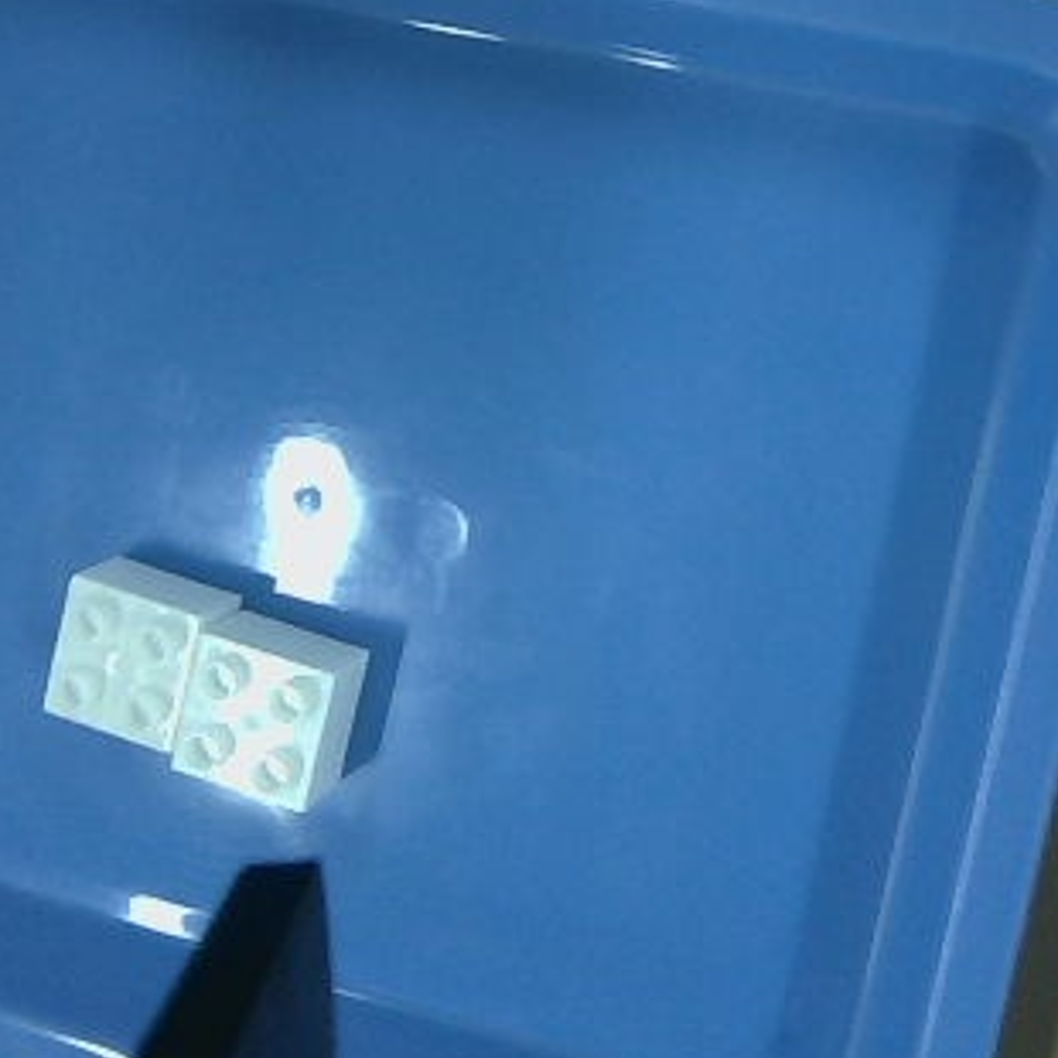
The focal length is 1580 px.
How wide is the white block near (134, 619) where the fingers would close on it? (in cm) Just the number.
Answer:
3.0
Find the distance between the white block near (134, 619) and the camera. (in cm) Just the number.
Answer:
33.4
